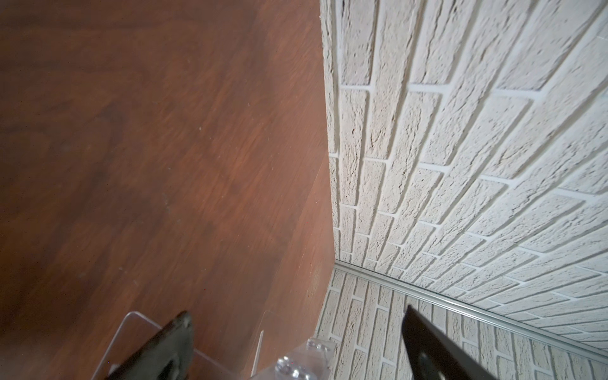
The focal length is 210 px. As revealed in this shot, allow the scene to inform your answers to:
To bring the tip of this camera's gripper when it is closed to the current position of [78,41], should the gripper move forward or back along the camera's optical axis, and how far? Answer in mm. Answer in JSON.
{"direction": "back", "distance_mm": 21}

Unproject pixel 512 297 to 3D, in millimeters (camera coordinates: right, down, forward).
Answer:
(606, 262, 600)

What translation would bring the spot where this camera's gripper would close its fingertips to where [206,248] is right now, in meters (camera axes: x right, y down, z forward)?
(-0.065, -0.017, 0.059)

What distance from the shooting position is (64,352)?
0.287 feet

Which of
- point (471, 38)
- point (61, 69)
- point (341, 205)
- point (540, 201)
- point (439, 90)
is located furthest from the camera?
point (341, 205)

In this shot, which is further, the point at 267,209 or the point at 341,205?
the point at 341,205

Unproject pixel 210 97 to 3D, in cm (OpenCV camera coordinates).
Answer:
(-5.3, -5.7, 12.9)

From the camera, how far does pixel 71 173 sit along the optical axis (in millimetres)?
78

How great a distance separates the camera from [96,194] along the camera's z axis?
0.285 feet

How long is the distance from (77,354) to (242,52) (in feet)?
0.58

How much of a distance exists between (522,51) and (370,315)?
806mm

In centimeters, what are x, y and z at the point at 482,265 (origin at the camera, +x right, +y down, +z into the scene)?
(46.9, 16.0, 53.9)

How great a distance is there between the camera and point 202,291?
0.523 ft

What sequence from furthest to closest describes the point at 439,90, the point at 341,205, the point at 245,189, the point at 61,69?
the point at 341,205, the point at 439,90, the point at 245,189, the point at 61,69

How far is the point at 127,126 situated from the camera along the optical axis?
0.09m

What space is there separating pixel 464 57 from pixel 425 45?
0.04 m

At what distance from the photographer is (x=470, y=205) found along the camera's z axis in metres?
0.41

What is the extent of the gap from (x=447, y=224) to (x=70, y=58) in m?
0.58

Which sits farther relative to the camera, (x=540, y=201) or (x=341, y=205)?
(x=341, y=205)

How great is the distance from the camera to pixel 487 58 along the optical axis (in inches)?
9.21

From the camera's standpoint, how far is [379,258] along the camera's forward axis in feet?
2.46

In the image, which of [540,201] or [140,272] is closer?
[140,272]

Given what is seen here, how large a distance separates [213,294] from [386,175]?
0.37 meters

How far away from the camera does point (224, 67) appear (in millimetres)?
134

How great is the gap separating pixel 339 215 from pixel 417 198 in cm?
21.7

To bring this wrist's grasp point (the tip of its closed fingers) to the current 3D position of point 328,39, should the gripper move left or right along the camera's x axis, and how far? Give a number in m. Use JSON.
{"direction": "right", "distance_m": 0.040}

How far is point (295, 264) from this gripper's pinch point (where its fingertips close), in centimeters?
28.0
